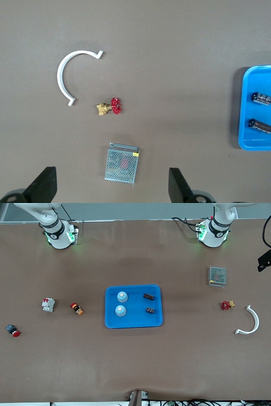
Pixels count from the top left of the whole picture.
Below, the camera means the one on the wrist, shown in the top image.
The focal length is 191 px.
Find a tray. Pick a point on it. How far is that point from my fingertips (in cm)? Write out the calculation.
Where the fingertips would meet: pixel (112, 178), depth ~ 16.4 cm
Tray: pixel (260, 141), depth ~ 61.0 cm
Forward = object depth - fingertip depth = 61.0 - 16.4 = 44.6 cm
Right of the fingertips ~ 45.1 cm
Down from the fingertips ~ 5.3 cm
Distance = sqrt(forward**2 + right**2 + down**2) = sqrt(44.6**2 + 45.1**2 + 5.3**2) = 63.6 cm
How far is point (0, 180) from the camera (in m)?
0.69
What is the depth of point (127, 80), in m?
0.60
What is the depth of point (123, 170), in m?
0.62
